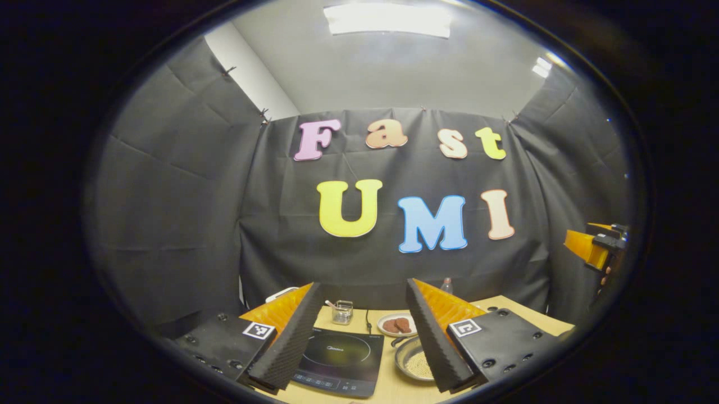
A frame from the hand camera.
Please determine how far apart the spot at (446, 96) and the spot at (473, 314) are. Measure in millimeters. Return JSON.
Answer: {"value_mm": 2979}
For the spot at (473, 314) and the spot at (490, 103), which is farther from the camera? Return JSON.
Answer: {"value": "spot at (490, 103)"}
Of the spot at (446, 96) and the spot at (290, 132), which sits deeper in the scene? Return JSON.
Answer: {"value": "spot at (446, 96)"}
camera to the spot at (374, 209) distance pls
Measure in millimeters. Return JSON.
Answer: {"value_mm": 943}
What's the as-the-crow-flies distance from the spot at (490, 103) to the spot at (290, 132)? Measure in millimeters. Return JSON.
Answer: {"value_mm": 2856}
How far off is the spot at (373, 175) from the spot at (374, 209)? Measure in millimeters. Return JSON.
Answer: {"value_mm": 229}
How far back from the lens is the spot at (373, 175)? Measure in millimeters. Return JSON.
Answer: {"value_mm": 1007}
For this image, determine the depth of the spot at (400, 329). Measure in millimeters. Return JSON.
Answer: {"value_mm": 554}
